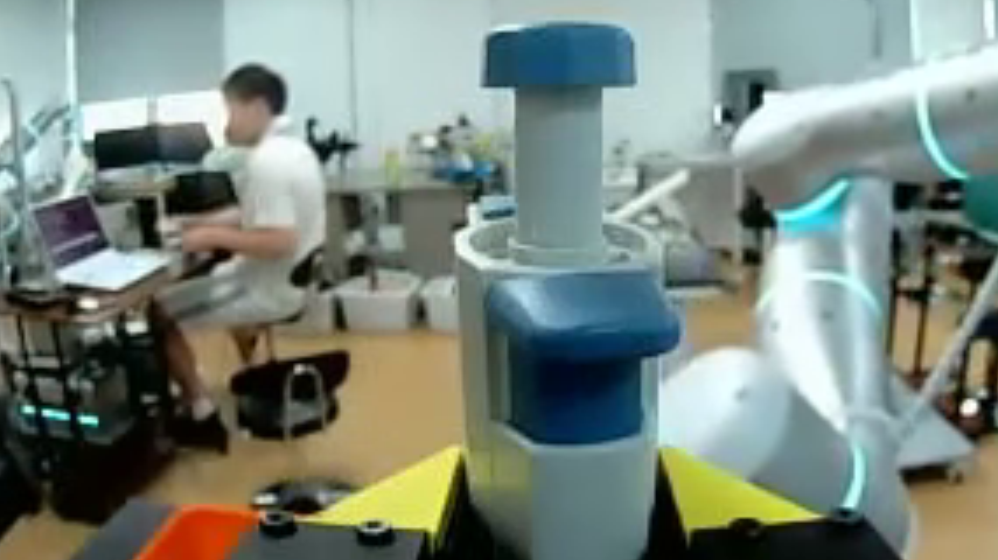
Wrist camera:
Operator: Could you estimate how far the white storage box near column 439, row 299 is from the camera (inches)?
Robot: Around 148.9 inches.
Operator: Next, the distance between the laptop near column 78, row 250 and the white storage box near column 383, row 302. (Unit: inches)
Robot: 72.2 inches
